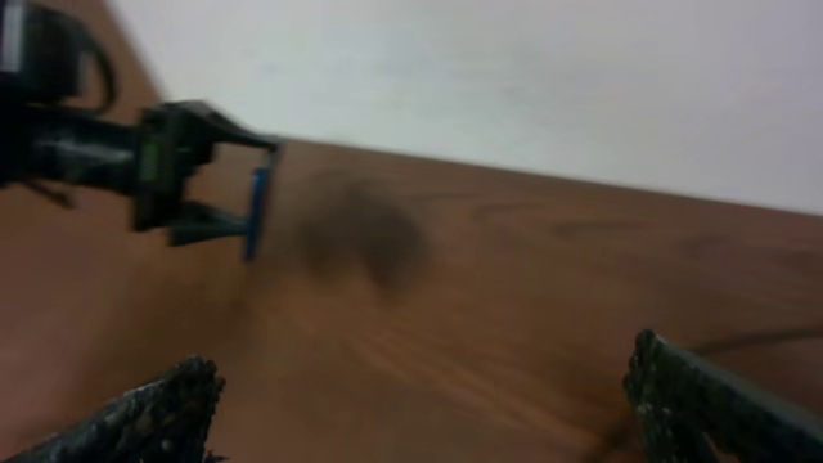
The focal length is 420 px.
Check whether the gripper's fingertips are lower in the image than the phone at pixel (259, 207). yes
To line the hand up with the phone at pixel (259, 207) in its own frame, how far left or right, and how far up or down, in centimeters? left by 11.0 centimeters, down by 4.1 centimeters
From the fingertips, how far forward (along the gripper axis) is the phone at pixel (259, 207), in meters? 0.212 meters
